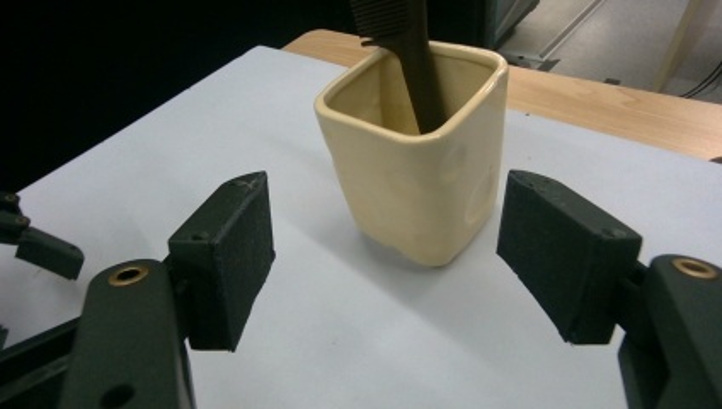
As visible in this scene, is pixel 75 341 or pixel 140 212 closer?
pixel 75 341

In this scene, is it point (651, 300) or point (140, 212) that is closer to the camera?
point (651, 300)

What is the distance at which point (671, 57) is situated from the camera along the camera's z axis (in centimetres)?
117.0

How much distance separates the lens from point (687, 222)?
0.748 ft

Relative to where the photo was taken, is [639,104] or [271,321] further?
[639,104]

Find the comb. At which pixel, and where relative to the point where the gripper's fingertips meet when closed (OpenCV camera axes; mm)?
(409,51), offset (19, -91, 94)

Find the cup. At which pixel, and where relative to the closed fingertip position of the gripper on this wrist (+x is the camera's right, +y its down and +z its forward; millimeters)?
[416,179], offset (18, -18, 64)

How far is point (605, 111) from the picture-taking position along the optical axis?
1.102 ft

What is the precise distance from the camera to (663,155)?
26.5cm

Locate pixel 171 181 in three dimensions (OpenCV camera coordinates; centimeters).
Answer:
(-18.6, -2.2, 36.2)

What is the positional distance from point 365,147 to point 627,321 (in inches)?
5.19

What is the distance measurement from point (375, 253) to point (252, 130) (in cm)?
21.4

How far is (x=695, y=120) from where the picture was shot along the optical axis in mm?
309

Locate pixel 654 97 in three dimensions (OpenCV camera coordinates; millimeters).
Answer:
(268, -97, 335)

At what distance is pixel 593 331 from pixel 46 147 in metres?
1.066

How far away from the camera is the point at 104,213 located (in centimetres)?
34.9

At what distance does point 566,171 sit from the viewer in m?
0.273

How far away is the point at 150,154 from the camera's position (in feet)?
1.317

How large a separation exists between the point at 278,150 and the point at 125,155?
0.189m
